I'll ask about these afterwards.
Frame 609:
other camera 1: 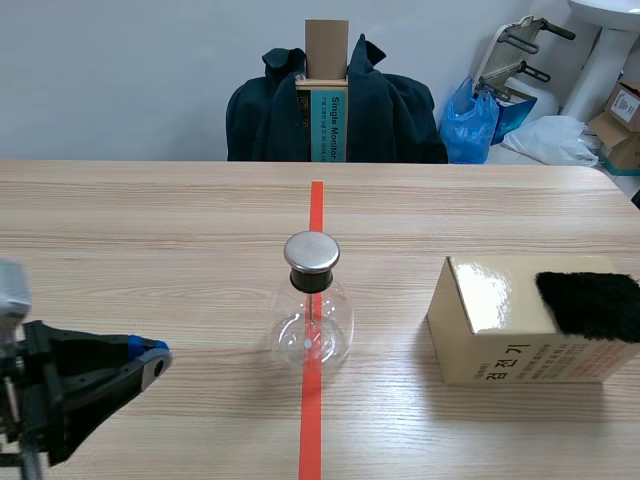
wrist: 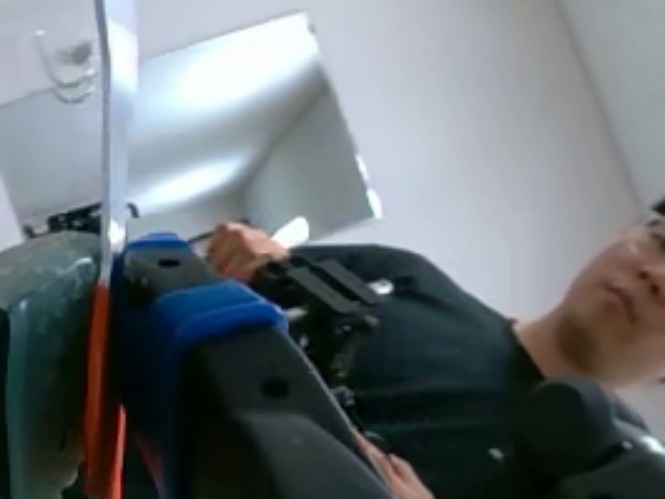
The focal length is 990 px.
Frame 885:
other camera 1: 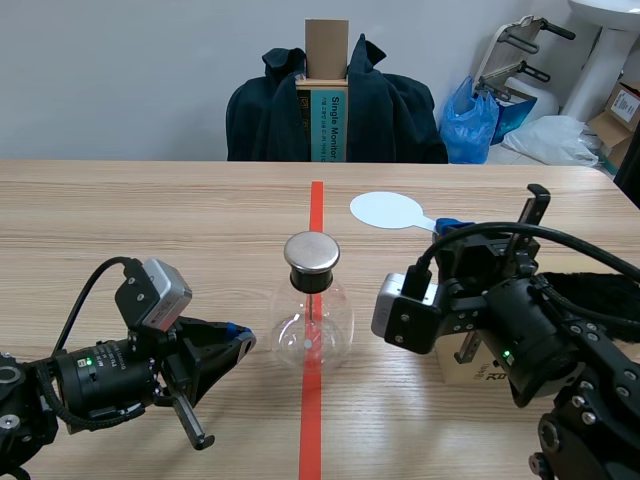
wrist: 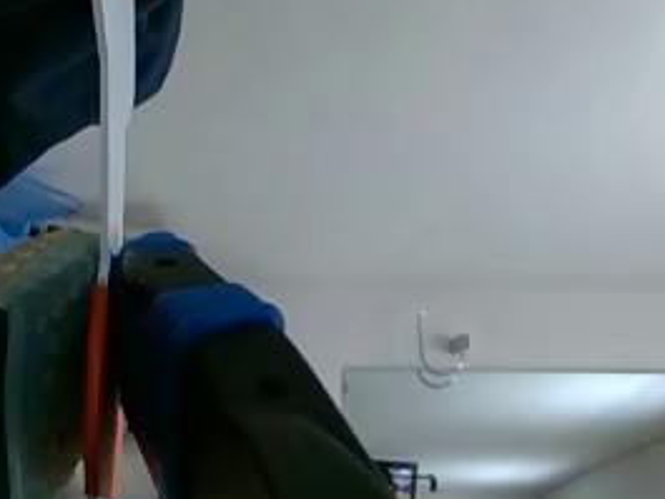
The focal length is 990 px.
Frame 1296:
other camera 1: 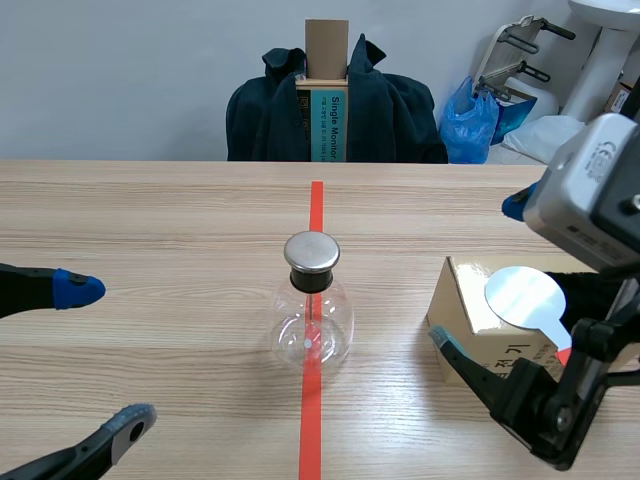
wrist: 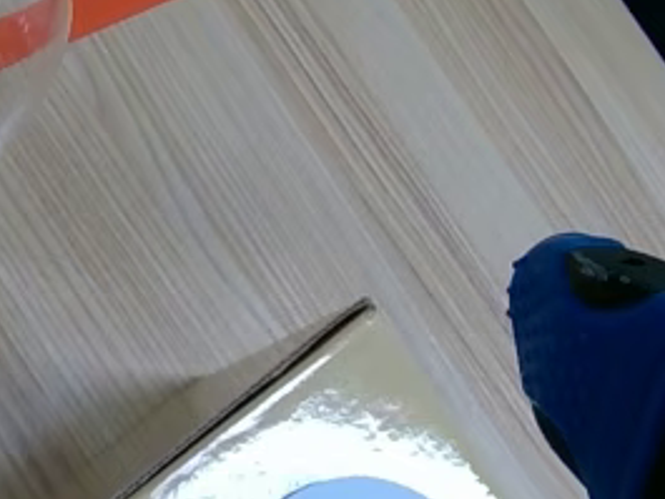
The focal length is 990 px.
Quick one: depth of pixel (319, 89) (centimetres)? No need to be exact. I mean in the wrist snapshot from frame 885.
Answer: 165
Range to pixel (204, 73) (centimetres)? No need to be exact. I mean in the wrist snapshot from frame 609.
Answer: 254
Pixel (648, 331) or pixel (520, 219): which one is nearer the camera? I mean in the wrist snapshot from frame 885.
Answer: pixel (520, 219)
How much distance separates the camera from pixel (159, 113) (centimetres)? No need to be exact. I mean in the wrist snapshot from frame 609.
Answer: 266
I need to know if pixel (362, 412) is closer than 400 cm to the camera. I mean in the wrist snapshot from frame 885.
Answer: Yes
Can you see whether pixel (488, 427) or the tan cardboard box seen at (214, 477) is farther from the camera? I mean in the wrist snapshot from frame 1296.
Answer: pixel (488, 427)
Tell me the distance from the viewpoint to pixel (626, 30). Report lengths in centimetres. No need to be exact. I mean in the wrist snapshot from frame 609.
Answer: 232
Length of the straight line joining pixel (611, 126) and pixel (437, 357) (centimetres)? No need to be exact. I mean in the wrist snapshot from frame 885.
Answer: 91
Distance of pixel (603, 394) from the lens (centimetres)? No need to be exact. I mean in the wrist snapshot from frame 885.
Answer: 250
